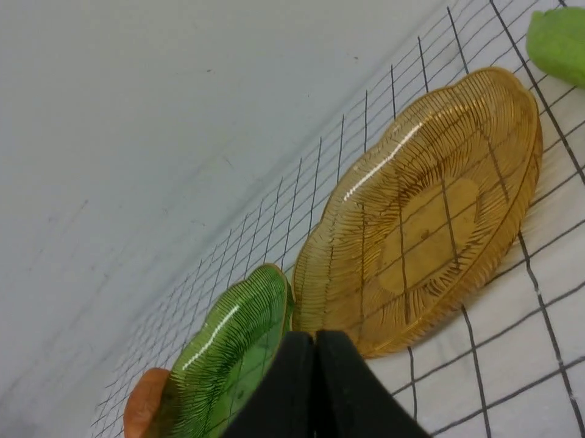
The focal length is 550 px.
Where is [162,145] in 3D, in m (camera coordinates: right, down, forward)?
(-0.208, -0.117, 0.889)

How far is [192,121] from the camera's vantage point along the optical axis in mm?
856

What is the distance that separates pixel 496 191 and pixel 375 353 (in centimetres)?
14.6

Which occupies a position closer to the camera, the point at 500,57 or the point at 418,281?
the point at 418,281

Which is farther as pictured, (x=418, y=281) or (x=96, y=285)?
(x=96, y=285)

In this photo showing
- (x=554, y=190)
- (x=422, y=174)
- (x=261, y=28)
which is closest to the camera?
(x=554, y=190)

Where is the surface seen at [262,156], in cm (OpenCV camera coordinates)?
(-4.7, -10.1, 88.3)

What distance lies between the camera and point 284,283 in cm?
49.9

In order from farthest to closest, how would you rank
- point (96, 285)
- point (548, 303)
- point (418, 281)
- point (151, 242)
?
point (96, 285) > point (151, 242) > point (418, 281) > point (548, 303)

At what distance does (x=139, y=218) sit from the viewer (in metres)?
0.99

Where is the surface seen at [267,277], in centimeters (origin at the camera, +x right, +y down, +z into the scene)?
(-2.6, 6.2, 57.6)

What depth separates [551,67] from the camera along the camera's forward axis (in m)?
0.38

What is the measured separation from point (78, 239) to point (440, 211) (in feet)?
2.56

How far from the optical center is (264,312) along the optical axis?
584mm

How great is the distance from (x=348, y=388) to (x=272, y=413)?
0.01m

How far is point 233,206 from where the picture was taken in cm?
95.1

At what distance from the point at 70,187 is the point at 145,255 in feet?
0.59

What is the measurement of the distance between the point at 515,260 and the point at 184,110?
61.9 cm

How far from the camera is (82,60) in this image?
807 millimetres

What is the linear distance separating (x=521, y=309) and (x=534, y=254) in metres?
0.04

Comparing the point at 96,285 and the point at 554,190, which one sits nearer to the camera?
the point at 554,190

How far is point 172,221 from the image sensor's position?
0.98 m

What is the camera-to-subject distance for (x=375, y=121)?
666 mm
